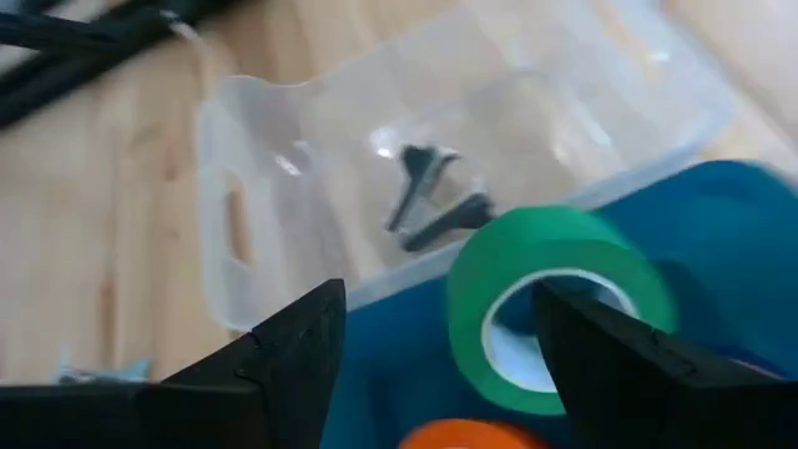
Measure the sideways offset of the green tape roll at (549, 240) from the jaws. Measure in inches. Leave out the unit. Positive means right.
1.0
